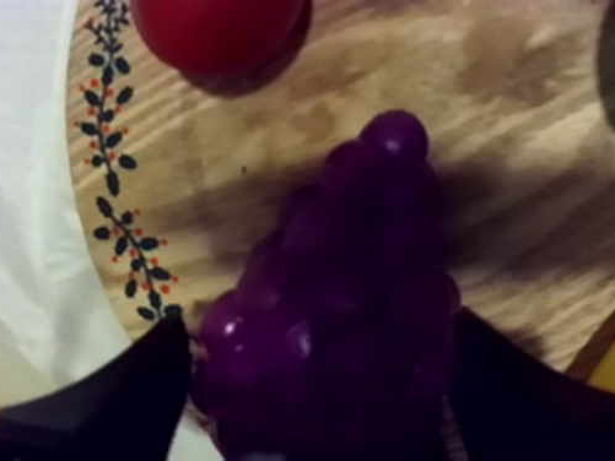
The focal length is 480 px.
<question>Distance, the spot at (197, 220) to the wooden board at (506, 134)? (Unit: cm) No need to be exact.</question>
<answer>11 centimeters</answer>
<question>I'm checking: the small red fruit at (220, 32) further than 6 centimeters from the camera?</question>
<answer>yes</answer>
<question>Work out how far the wooden board at (506, 134) is from the camera's viewpoint. (Unit: cm) No need to be exact.</question>
<answer>13 centimeters</answer>
<question>I'd like the distance from the camera to the spot at (197, 220). (Unit: cm) No need to be exact.</question>
<answer>16 centimeters</answer>
<question>Can you tell me which is farther away, the spot at (69, 196) or the spot at (392, 320)?</question>
<answer>the spot at (69, 196)</answer>
